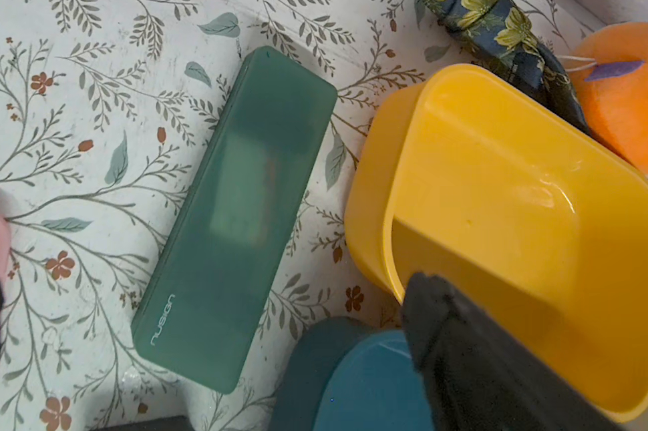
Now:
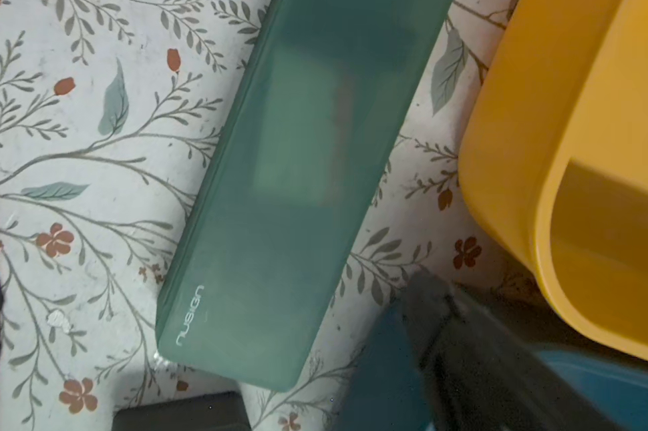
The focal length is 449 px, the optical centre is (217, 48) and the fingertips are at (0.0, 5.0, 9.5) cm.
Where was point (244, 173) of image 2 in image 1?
[204, 217]
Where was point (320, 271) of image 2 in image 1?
[254, 296]
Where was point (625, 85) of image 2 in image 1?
[439, 180]
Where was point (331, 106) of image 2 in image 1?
[263, 174]
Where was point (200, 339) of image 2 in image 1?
[168, 344]
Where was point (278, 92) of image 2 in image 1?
[229, 162]
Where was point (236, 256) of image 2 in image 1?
[196, 279]
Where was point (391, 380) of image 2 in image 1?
[305, 405]
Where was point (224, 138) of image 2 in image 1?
[191, 192]
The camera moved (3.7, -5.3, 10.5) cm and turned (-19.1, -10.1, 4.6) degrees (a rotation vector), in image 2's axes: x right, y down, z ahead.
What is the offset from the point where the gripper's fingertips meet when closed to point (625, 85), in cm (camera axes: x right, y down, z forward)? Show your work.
Same point in image 1: (439, 180)
Lens distortion: small
Without the rotation = (439, 180) rotated by (19.1, 10.1, -4.6) degrees = (543, 10)
Disparity in x = 543 − 625 = -82 px
Pixels from centre = 543 − 217 = 326 px
Depth = (focal length × move right − pixels from centre × move ahead) / disparity = (449 × 3.7 − 326 × 10.5) / (-82) = (1661.3 − 3423) / (-82) = -1761.7 / (-82) = 21.5 cm
Right of the camera ≈ 19.7 cm
Down from the camera ≈ 1.7 cm
From the fingertips = (right, down, depth) − fingertips = (19.7, 1.7, 21.5) − (0.0, 5.0, 9.5) = (19.7, -3.3, 12.0) cm
If I closed now, would that point be between the fingertips? no
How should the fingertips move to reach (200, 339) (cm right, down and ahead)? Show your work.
Same point in image 1: (168, 344)
Lens distortion: small
Without the rotation = (168, 344) rotated by (19.1, 10.1, -4.6) degrees = (264, 162)
Disparity in y = 162 − 339 = -177 px
Pixels from centre = 162 − 48 = 114 px
Depth = (focal length × move down − pixels from centre × move ahead) / disparity = (449 × (-5.3) − 114 × 10.5) / (-177) = (-2379.7 − 1197) / (-177) = -3576.7 / (-177) = 20.2 cm
Right of the camera ≈ -0.7 cm
Down from the camera ≈ 12.3 cm
From the fingertips = (right, down, depth) − fingertips = (-0.7, 12.3, 20.2) − (0.0, 5.0, 9.5) = (-0.7, 7.3, 10.7) cm
If I closed now, would that point be between the fingertips? no
